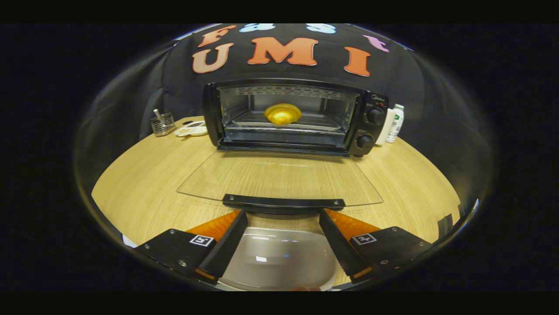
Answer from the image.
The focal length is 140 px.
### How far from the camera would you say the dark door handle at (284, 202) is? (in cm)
16.2

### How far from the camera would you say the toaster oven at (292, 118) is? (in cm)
27.1

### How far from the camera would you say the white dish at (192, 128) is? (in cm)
44.4

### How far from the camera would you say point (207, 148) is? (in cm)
33.9

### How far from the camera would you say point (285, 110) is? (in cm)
26.6

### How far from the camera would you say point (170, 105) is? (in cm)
74.8

